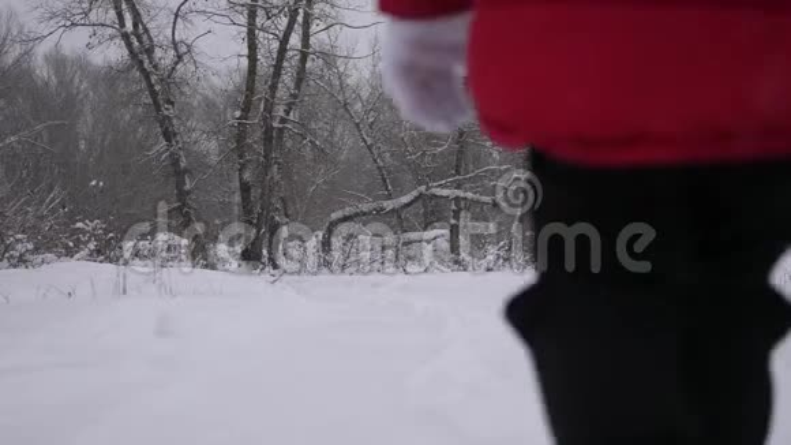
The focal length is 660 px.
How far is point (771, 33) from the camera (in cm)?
91.8
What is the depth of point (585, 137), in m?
0.930
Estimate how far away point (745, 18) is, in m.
0.920
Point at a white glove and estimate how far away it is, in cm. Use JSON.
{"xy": [428, 70], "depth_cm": 100.9}
